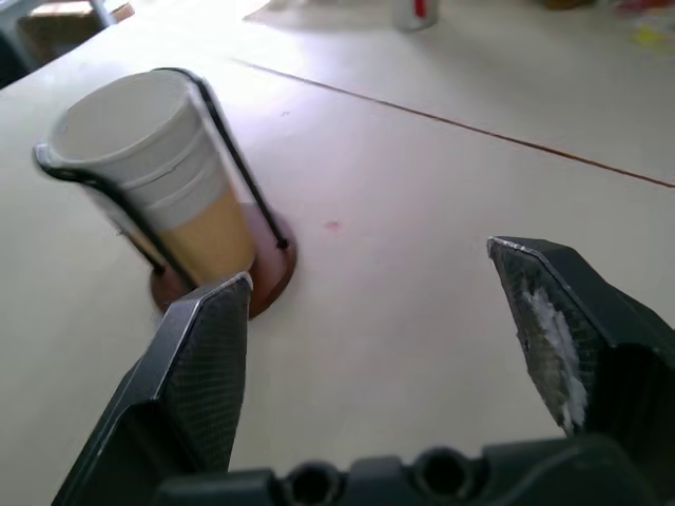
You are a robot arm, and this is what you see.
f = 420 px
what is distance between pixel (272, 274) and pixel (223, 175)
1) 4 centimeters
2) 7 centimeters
2
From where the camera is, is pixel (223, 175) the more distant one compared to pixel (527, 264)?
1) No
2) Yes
2
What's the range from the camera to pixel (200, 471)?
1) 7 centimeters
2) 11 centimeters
1
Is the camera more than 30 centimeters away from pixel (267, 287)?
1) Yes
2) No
2
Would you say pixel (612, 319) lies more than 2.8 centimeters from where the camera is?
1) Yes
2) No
1
